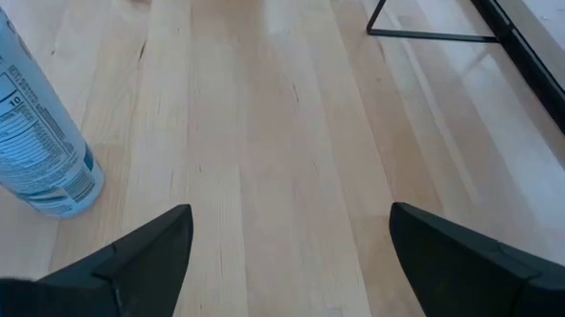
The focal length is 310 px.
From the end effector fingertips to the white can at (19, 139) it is 5.8 inches.
